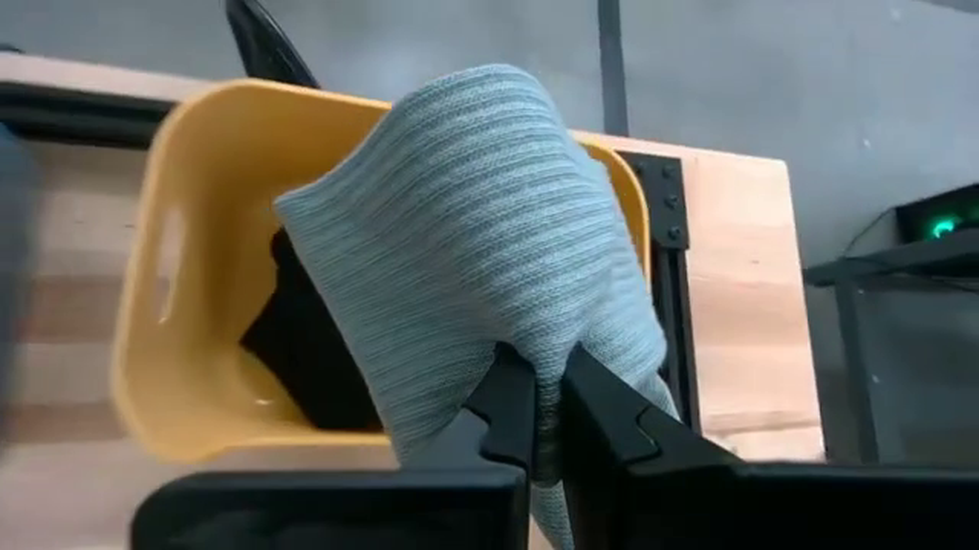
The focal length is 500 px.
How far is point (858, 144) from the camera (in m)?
1.51
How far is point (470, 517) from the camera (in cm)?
3.6
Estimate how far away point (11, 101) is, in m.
0.22
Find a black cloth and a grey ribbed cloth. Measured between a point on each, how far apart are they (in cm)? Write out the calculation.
Black cloth: at (315, 359), depth: about 24.9 cm
Grey ribbed cloth: at (513, 329), depth: about 9.4 cm
Offset in the image plane: about 10.0 cm
Depth offset = 24.9 - 9.4 = 15.5 cm
Distance = sqrt(offset in the image plane^2 + depth offset^2) = sqrt(10.0^2 + 15.5^2) = 18.4 cm
